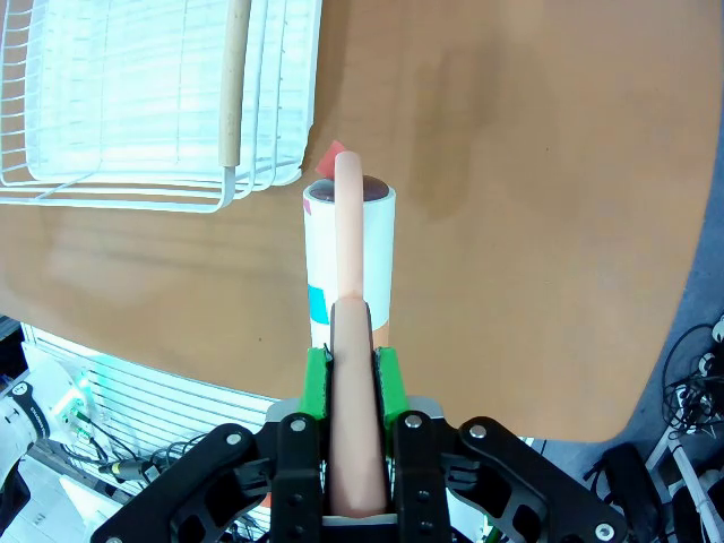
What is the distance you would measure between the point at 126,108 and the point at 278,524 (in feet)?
1.556

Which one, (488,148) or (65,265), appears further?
(65,265)

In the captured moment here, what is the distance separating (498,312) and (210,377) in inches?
14.19

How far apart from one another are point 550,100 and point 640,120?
9.6 centimetres

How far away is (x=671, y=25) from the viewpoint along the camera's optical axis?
25.9 cm

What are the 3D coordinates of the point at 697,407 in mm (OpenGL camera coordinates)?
(1362, -522, -1203)

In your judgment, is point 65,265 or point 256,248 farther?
point 65,265

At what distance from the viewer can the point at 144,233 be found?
1.449 feet

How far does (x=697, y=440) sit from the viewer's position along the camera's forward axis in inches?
50.12

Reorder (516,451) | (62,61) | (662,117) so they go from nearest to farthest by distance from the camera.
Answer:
(516,451) → (662,117) → (62,61)

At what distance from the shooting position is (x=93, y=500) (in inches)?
32.48

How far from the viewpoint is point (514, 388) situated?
1.397 ft

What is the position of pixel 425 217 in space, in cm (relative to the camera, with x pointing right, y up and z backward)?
(6.0, 5.8, -37.9)

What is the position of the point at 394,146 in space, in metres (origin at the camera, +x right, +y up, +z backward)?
(0.029, 0.121, -0.361)

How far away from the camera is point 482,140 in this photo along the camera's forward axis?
0.344 meters

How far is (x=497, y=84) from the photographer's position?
323mm

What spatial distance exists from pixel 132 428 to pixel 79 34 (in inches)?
28.32

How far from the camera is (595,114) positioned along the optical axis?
0.313m

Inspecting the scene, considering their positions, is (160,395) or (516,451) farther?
(160,395)

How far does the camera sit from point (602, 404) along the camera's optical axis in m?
0.414

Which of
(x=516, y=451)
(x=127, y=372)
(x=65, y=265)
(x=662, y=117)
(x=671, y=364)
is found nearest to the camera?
(x=516, y=451)

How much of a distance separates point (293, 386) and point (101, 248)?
311 mm

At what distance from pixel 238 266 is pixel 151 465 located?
0.569 meters
